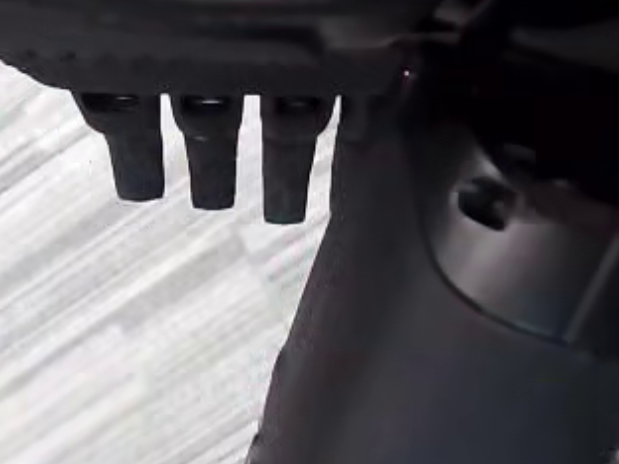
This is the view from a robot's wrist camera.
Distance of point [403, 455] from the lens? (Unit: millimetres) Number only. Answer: 81
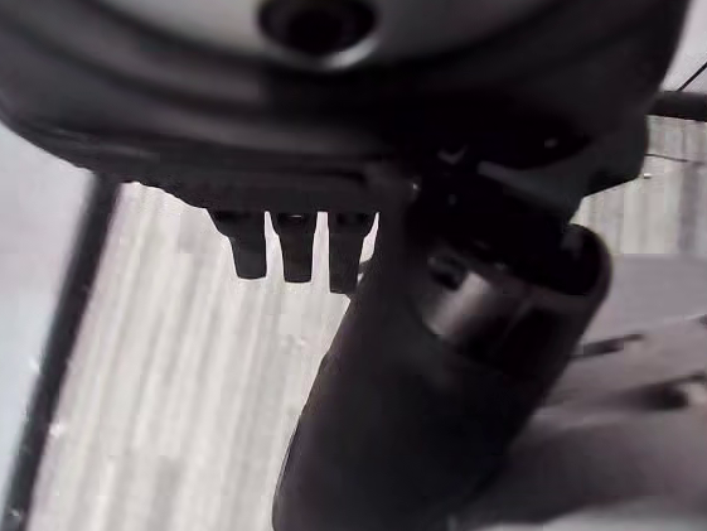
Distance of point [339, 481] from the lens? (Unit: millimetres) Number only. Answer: 85
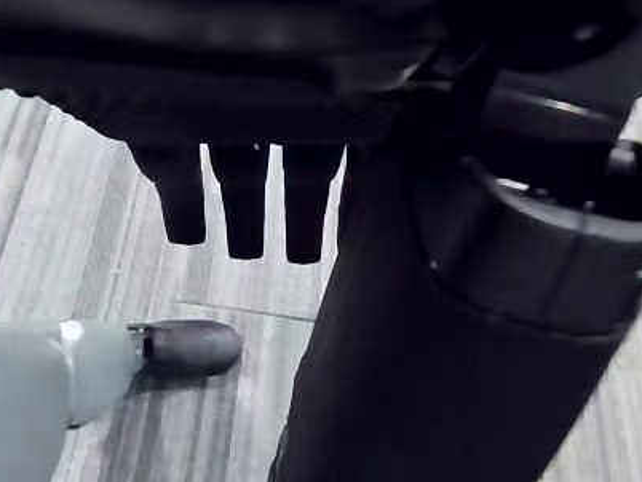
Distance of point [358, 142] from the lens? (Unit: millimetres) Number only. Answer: 73
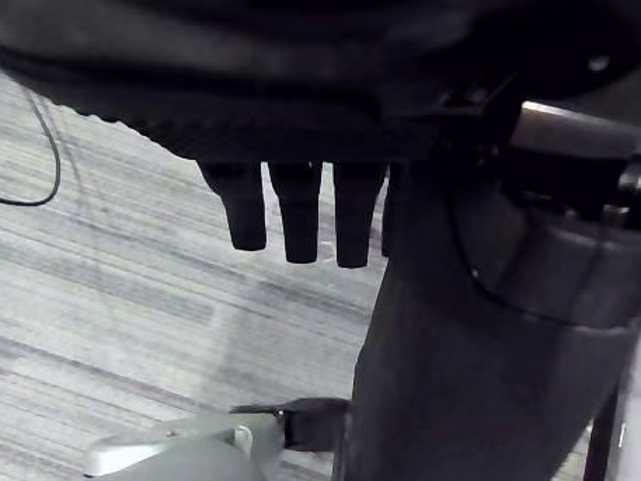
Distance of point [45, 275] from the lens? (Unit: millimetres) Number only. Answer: 670
